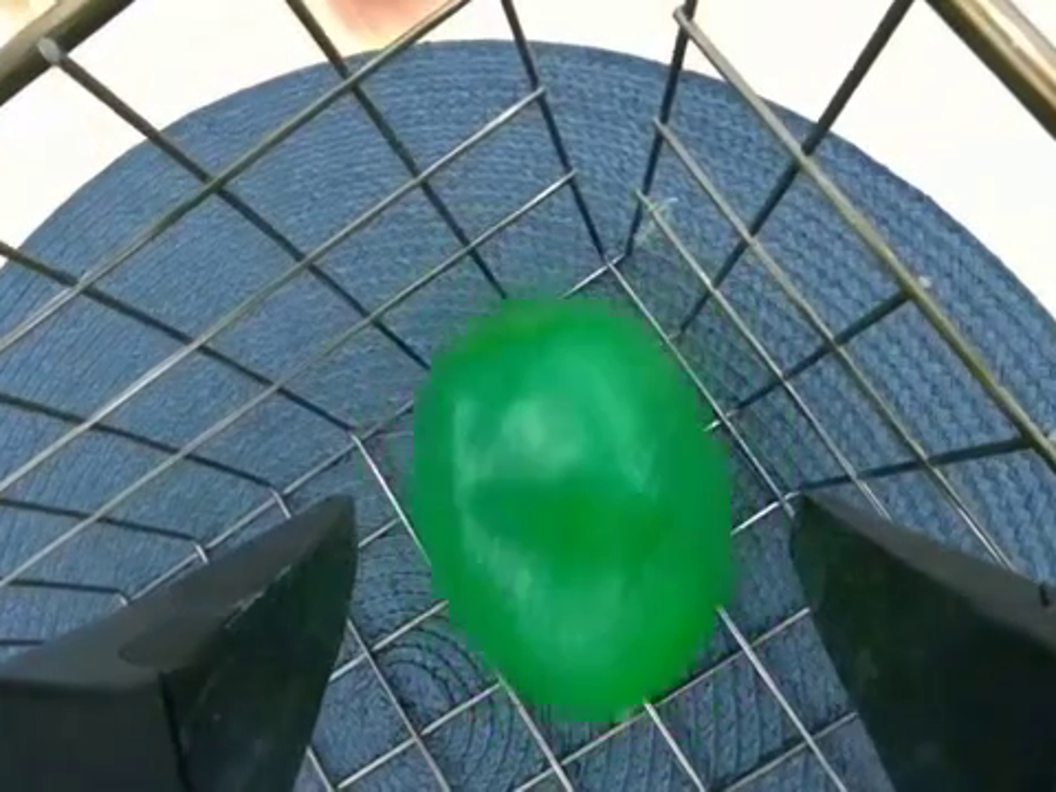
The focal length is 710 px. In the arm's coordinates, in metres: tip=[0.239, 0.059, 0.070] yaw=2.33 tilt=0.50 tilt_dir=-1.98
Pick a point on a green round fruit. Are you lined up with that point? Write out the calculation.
Green round fruit: at (568, 507)
Going straight down, the gripper lands at: (579, 517)
Error right in the image: about -0.001 m
Error up in the image: about 0.001 m
Image right, in the arm's axes = (cos(yaw), sin(yaw)) = (cos(2.33), sin(2.33)) = (-0.688, 0.725)
Image up, in the arm's axes = (-sin(yaw), cos(yaw)) = (-0.725, -0.688)
Move = error right * image right + error up * image up = -0.001 * (-0.688, 0.725) + 0.001 * (-0.725, -0.688) = (0.000, -0.001) m
Goal = tip + move = (0.239, 0.059) + (0.000, -0.001) = (0.239, 0.058) m
Length of the move = sqrt(0.000^2 + (-0.001)^2) = 0.001 m
Lined up (within 0.02 m)? 0.001 < 0.02, so yes
